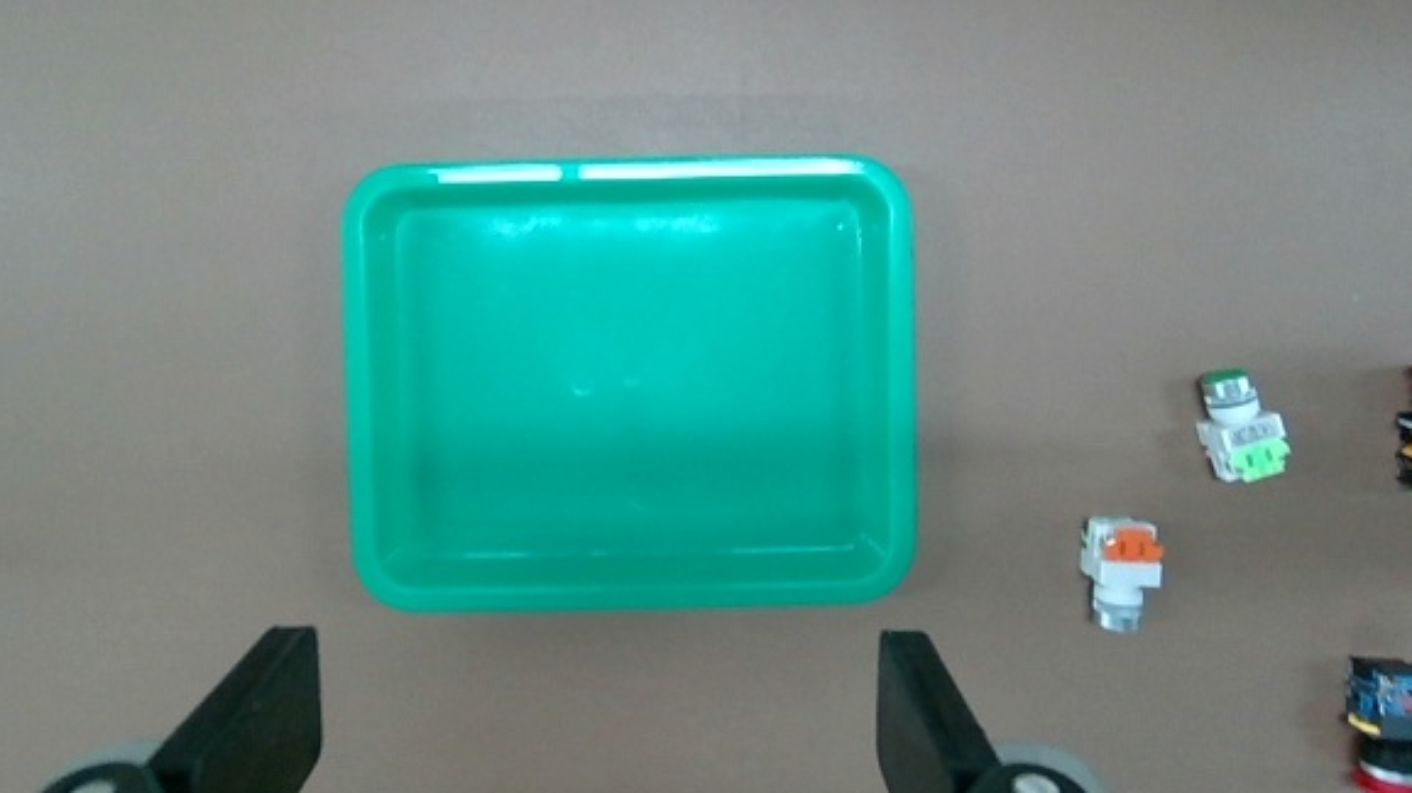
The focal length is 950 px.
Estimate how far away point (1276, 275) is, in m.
0.579
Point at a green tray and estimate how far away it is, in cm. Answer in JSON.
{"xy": [635, 373], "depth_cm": 58.2}
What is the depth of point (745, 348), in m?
0.581
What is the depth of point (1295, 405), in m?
0.582
